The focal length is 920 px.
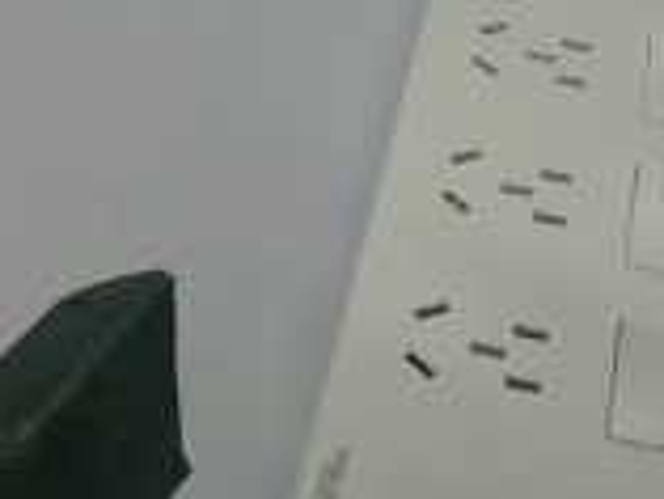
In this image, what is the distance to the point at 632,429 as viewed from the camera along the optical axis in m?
0.195

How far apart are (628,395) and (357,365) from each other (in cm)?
6.0

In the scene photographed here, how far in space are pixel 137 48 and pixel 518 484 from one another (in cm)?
17.4

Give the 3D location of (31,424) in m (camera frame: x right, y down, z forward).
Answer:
(-0.022, 0.013, 0.070)

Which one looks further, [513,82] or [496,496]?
[513,82]

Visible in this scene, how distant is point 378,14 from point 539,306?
0.122 meters

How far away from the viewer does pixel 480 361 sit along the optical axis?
0.669ft

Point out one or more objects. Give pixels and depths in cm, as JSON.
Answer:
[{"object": "white power strip", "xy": [535, 226], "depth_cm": 22.1}]

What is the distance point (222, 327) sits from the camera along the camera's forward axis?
237 millimetres

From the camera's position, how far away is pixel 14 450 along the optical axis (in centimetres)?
6.8

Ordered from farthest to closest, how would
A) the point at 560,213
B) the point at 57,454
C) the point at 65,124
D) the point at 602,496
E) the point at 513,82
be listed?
the point at 65,124 → the point at 513,82 → the point at 560,213 → the point at 602,496 → the point at 57,454

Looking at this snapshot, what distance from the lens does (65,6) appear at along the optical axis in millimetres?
293

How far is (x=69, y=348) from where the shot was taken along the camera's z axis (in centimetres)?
8.2

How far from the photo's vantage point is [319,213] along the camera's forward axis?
254mm

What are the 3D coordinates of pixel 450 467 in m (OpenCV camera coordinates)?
(0.025, 0.046, 0.192)

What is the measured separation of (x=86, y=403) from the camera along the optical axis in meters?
0.077

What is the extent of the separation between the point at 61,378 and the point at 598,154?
0.595ft

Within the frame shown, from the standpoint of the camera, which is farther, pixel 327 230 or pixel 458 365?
pixel 327 230
